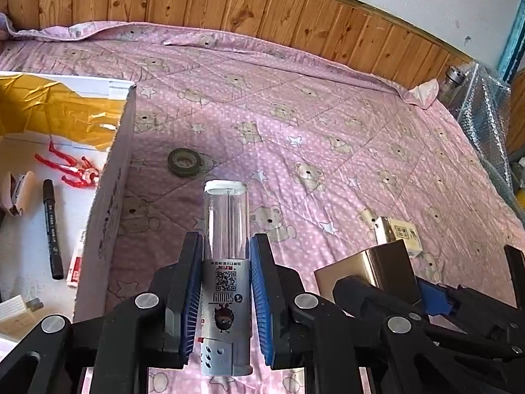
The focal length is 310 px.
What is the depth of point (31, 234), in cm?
30.2
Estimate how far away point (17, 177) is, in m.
0.347
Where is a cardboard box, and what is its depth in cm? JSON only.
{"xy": [6, 119], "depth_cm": 36.5}
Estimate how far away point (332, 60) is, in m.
0.780
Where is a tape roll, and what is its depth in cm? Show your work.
Position in the image: (184, 162)
Edges: (167, 162), (202, 162)
Apparent size = 202 - 167 = 35 px
Real size ~ 4.9 cm
Depth = focal length * real size / apparent size = 310 * 4.9 / 35 = 43.4 cm
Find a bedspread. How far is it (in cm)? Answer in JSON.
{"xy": [324, 141], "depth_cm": 56.0}
